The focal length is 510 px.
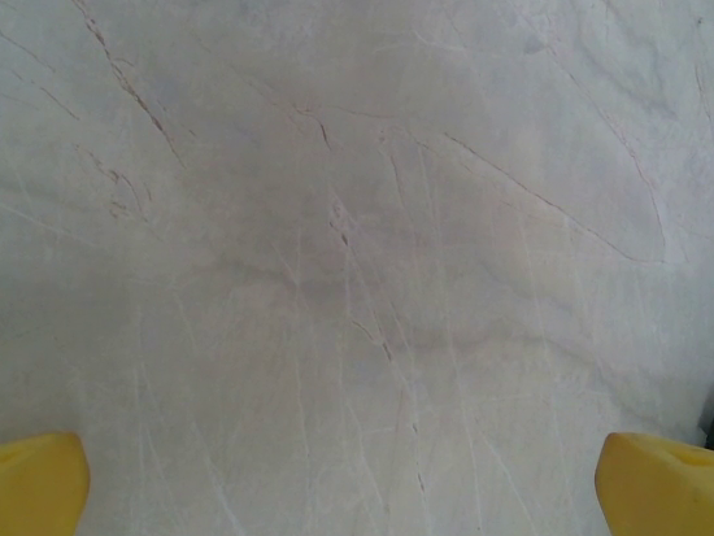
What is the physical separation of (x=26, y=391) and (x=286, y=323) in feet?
0.183

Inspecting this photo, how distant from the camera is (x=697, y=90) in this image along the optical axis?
0.226 meters

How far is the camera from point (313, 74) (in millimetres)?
130

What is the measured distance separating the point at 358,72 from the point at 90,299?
0.088 m

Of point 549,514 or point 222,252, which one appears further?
point 549,514

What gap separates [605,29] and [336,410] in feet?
0.566

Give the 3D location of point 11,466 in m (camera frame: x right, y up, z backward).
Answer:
(-0.051, -0.029, -0.073)

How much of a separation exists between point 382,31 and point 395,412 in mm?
105

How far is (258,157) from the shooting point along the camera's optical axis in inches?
4.79

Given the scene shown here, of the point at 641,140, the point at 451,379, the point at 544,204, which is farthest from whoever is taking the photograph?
the point at 641,140

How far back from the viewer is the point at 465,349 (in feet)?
0.501

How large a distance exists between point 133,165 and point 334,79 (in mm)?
56

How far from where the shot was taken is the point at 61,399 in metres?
0.099

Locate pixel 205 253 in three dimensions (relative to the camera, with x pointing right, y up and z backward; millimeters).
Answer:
(-34, 3, -114)

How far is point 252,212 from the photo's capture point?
0.395ft

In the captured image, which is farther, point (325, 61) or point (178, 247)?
point (325, 61)

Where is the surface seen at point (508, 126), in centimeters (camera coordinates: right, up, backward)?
(4.9, 4.6, -16.5)

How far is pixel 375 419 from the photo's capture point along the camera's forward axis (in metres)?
0.136

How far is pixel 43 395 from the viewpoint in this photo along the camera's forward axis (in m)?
0.097

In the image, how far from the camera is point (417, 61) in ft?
0.483

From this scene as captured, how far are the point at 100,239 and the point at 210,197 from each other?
25 millimetres

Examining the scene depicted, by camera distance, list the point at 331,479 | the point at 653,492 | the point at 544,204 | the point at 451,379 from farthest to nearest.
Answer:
the point at 544,204, the point at 451,379, the point at 331,479, the point at 653,492
